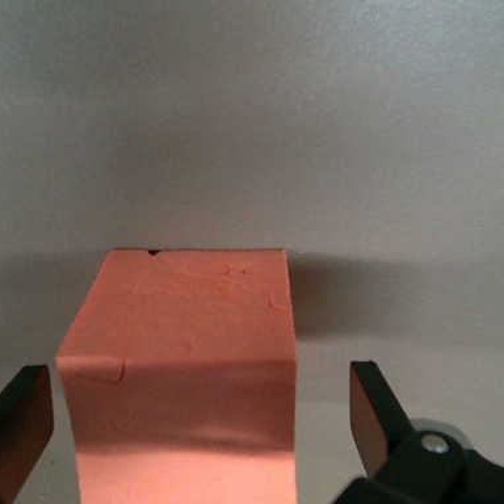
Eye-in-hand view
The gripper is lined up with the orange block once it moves 0 in to the left and 1 in up.
